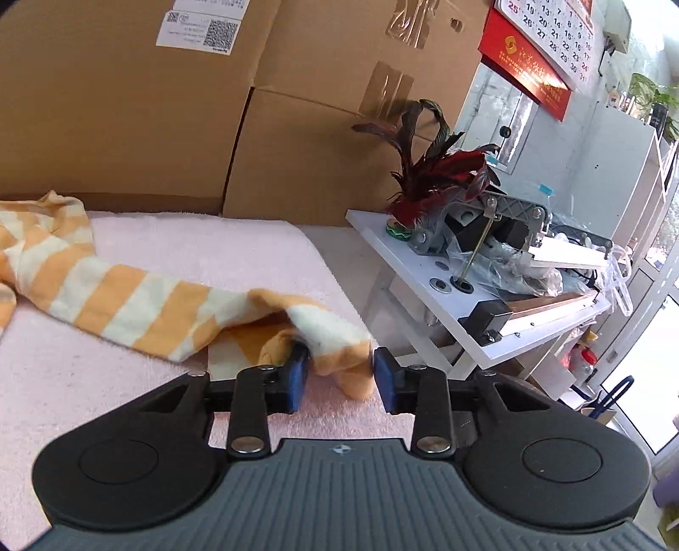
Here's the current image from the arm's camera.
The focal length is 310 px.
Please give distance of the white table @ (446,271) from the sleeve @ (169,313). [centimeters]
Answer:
31.9
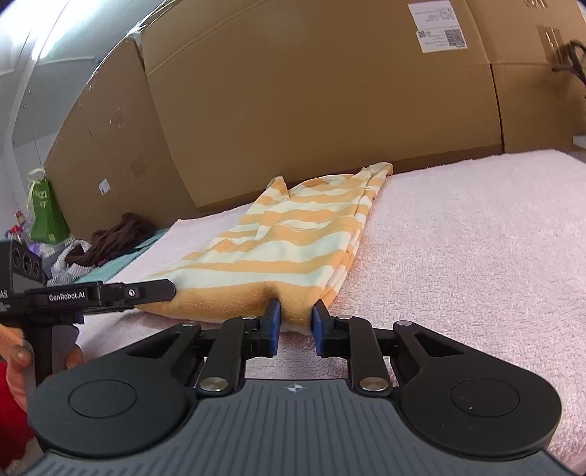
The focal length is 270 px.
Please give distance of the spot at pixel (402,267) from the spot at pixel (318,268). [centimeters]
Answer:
6.4
